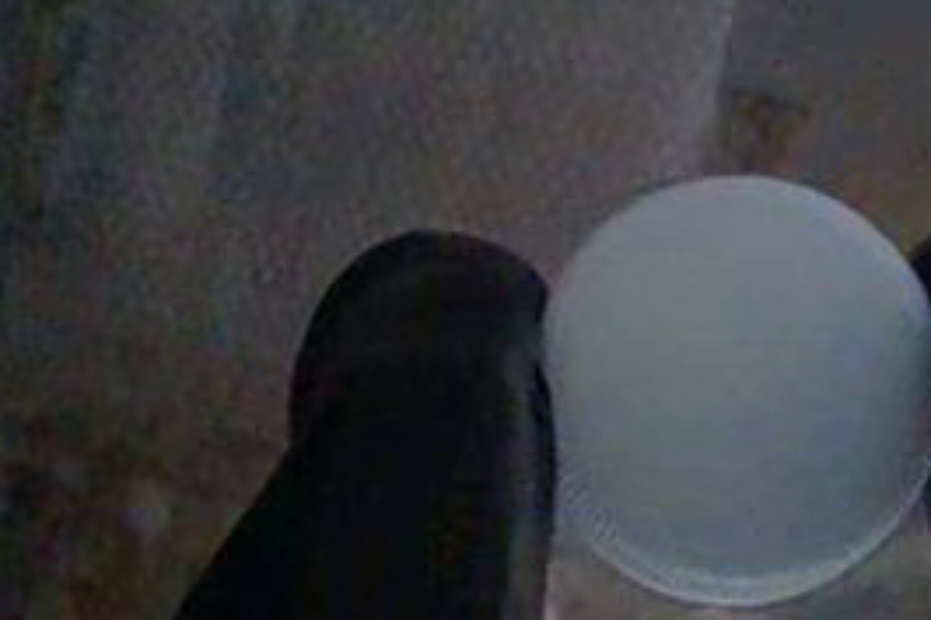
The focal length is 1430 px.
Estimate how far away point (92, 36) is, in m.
0.708
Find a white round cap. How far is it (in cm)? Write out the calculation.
Location: (740, 331)
Edges: (740, 180), (740, 604)
Span in pixels = 604 - 180 = 424 px
Physical span: about 3.0 cm
Depth = focal length * physical span / span in pixels = 1430 * 3.0 / 424 = 10.1 cm
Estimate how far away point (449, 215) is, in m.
0.672
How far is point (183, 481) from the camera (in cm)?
74.1
